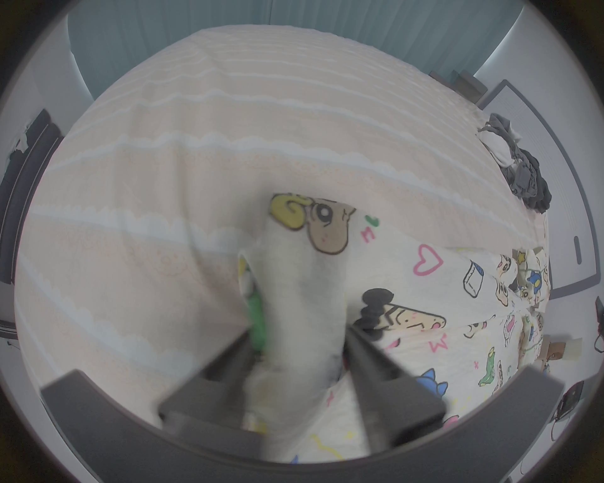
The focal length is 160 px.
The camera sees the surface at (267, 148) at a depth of 11.1 centimeters.
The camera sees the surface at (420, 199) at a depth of 12.6 centimeters.
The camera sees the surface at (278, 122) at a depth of 12.3 centimeters.
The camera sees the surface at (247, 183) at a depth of 9.9 centimeters.
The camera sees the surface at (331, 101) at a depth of 15.2 centimeters.
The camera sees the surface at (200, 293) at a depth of 7.5 centimeters.
